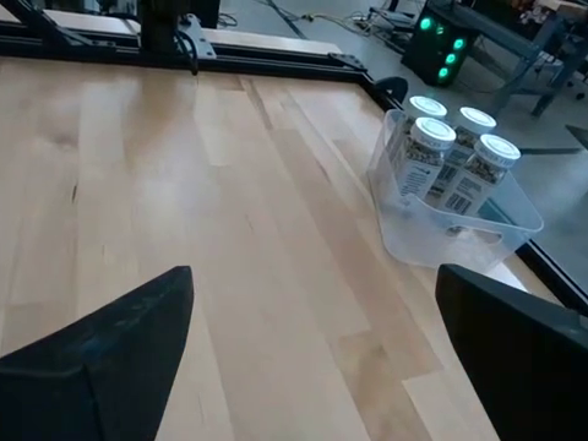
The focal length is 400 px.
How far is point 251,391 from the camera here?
285 mm

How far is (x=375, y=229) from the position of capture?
0.46 meters

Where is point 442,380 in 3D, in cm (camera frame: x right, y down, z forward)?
(12.3, 13.3, 33.5)

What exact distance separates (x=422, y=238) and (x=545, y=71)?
13.740 ft

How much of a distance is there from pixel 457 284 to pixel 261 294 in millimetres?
263

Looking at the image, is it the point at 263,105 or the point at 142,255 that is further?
the point at 263,105

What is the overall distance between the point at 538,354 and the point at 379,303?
310 mm

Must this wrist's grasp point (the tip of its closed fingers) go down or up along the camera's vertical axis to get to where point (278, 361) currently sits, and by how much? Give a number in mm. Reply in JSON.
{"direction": "down", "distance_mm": 90}

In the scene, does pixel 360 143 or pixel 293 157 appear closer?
pixel 293 157

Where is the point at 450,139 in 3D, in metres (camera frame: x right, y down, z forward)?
(0.160, -0.084, 0.418)

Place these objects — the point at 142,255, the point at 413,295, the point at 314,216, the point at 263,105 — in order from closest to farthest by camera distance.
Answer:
the point at 142,255 < the point at 413,295 < the point at 314,216 < the point at 263,105

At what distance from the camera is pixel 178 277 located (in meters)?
0.10

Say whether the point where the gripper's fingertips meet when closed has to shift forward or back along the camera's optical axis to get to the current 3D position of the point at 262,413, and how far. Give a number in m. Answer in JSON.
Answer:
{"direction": "forward", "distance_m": 0.166}

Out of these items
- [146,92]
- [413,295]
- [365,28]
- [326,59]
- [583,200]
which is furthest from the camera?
[365,28]

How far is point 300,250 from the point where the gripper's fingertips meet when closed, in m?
0.29

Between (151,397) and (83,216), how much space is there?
1.070 feet

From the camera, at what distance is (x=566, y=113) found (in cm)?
381.7

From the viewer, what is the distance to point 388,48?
3827 millimetres

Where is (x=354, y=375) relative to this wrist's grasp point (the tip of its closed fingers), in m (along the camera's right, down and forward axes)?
(0.042, 0.103, 0.207)

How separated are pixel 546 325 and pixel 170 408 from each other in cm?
25.2

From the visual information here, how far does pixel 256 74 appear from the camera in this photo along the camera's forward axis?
0.68m

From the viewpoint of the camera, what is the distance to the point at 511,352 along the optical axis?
0.08 metres

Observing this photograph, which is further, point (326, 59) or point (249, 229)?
point (326, 59)

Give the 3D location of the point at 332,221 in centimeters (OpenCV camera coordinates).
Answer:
(4.2, 0.1, 44.6)

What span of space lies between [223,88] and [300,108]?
123mm

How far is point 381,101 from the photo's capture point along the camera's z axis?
0.71m

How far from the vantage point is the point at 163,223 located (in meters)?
0.38
